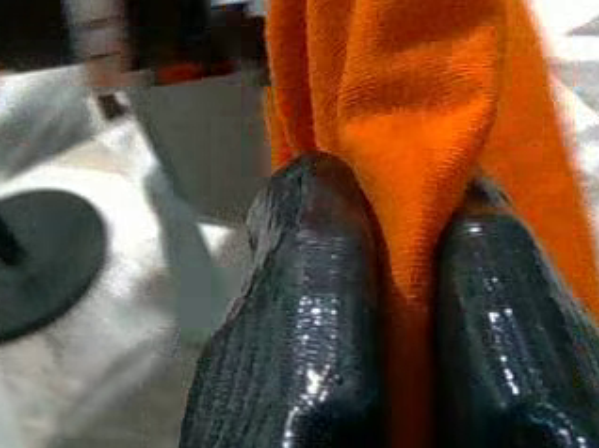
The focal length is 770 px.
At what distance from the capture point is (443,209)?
7.2cm

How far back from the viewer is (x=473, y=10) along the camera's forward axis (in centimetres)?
8.1

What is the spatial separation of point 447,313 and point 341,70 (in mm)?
37

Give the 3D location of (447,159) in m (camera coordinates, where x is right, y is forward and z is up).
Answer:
(0.014, 0.073, 0.006)

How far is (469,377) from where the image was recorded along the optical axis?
61 mm

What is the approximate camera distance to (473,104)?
0.08 metres

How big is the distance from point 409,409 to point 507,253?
16mm

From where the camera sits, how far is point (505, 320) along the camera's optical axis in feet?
0.20

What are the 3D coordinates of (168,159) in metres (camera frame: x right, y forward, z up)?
(-0.126, 0.740, 0.064)

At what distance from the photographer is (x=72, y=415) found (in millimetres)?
998

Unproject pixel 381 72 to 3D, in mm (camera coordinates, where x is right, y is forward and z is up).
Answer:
(9, 82, 17)

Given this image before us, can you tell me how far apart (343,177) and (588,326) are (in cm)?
2.7

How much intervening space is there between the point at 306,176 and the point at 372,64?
0.051 feet

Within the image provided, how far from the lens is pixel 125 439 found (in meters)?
0.97

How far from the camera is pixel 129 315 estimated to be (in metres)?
1.09

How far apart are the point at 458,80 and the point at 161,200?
812 mm

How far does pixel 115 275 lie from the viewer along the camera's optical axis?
45.05 inches
